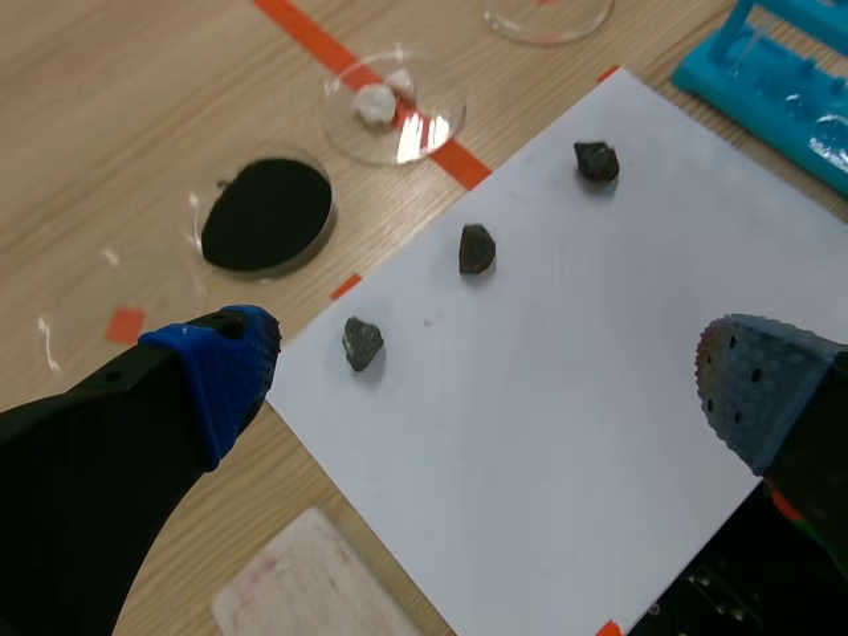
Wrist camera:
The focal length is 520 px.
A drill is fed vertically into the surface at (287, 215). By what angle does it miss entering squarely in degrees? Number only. 4
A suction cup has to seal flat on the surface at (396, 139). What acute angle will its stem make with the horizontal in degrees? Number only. 90
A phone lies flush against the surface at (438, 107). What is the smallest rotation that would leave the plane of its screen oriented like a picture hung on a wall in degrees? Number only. 90
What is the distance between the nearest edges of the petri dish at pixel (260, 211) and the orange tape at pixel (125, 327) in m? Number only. 0.04
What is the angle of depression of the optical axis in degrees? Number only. 69
